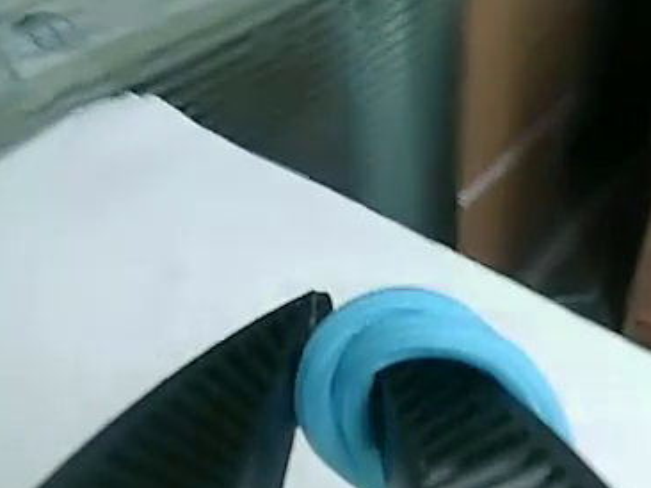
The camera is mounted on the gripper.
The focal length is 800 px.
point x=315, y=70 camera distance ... 106.6 cm
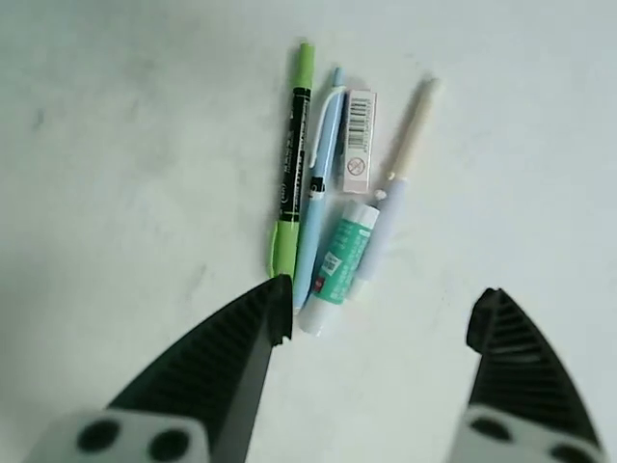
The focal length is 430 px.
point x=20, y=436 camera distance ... 23.8 cm
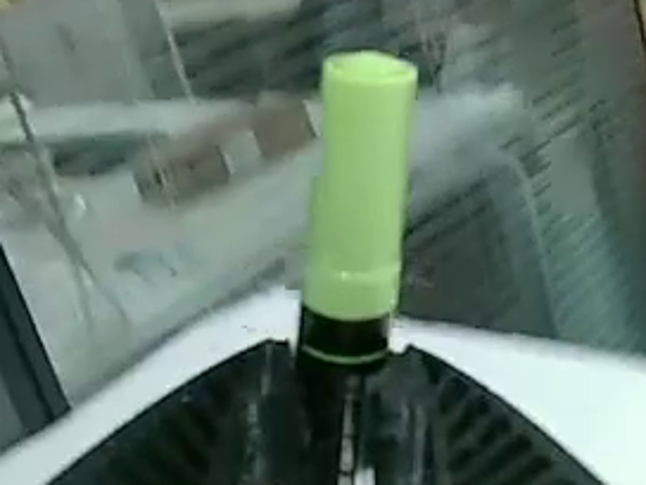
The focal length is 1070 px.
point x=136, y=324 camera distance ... 82.2 cm
